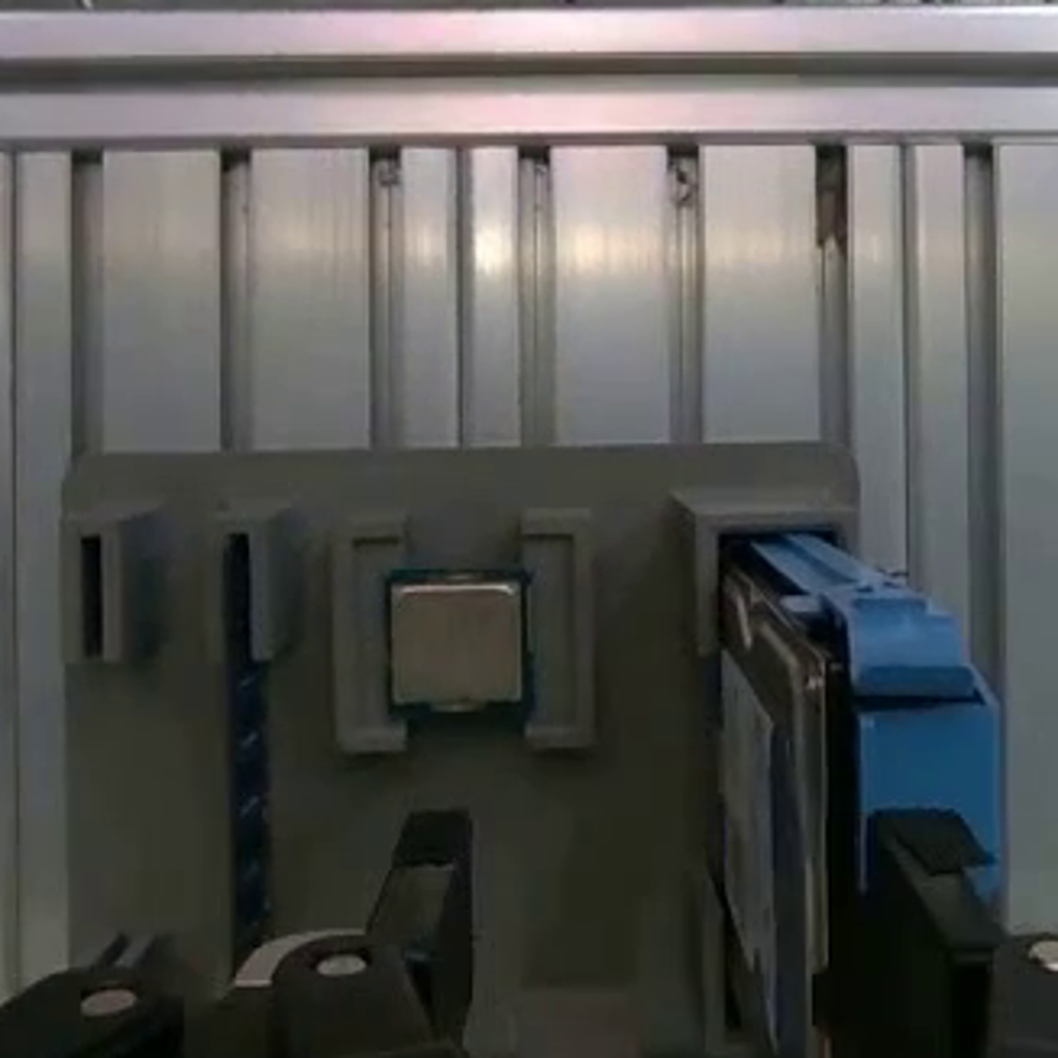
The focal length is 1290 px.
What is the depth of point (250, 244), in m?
0.345
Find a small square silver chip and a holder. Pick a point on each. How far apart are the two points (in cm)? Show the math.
Small square silver chip: pixel (454, 639), depth ≈ 32.0 cm
Holder: pixel (179, 499), depth ≈ 33.0 cm
Gap across the image ≈ 7.9 cm
Depth gap = 33.0 - 32.0 = 1.0 cm
Straight-line distance = √(gap across the image² + depth gap²) = √(7.9² + 1.0²) = 8.0 cm
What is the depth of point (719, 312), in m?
0.344
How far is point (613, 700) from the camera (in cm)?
32.9
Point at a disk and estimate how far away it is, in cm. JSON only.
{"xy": [813, 710], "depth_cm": 19.2}
